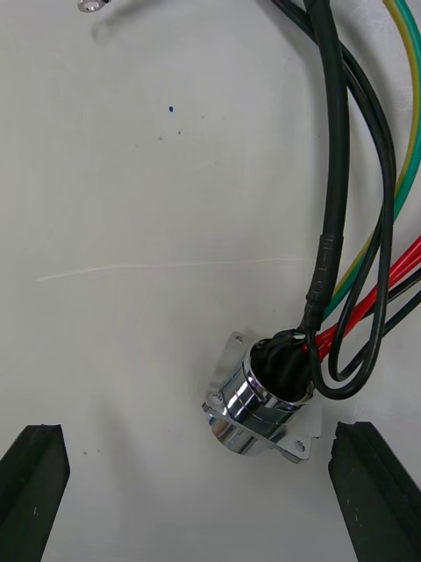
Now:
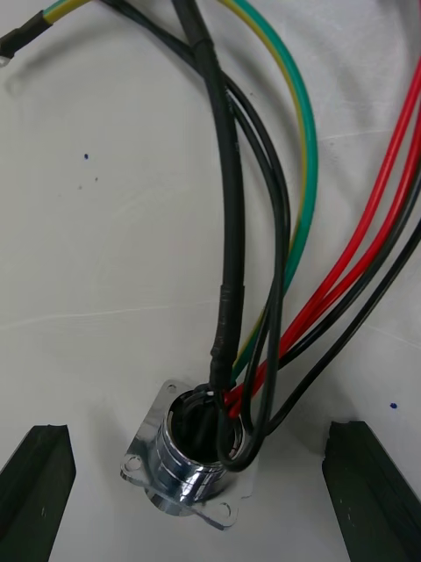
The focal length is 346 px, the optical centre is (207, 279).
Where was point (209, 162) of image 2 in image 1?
[299, 124]
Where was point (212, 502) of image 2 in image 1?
[285, 440]
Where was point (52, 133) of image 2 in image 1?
[136, 83]
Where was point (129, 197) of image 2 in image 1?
[212, 152]
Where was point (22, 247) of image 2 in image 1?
[91, 195]
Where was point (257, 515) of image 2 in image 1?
[304, 464]
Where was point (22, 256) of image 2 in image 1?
[90, 204]
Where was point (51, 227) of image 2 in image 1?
[125, 177]
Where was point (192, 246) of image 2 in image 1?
[272, 204]
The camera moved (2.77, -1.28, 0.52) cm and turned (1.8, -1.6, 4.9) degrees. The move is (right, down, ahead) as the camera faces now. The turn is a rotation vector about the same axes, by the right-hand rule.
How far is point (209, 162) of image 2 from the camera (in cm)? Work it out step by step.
Same point in image 1: (299, 124)
Lens distortion: small
With the camera's turn undone = (299, 124) rotated by (-1.8, 1.6, -4.9) degrees = (295, 128)
Shift in x = 295 − 209 = 86 px
Pixels from centre = 295 − 207 = 88 px
Depth = (focal length × move right − pixels from centre × move ahead) / shift = (346 × 2.77 − 88 × 0.52) / 86 = (958.42 − 45.76) / 86 = 912.66 / 86 = 10.6 cm
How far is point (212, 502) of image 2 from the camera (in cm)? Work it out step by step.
Same point in image 1: (285, 440)
Lens distortion: small
With the camera's turn undone = (285, 440) rotated by (-1.8, 1.6, -4.9) degrees = (311, 447)
Shift in x = 311 − 212 = 99 px
Pixels from centre = 311 − 207 = 104 px
Depth = (focal length × move right − pixels from centre × move ahead) / shift = (346 × 2.77 − 104 × 0.52) / 99 = (958.42 − 54.08) / 99 = 904.34 / 99 = 9.1 cm
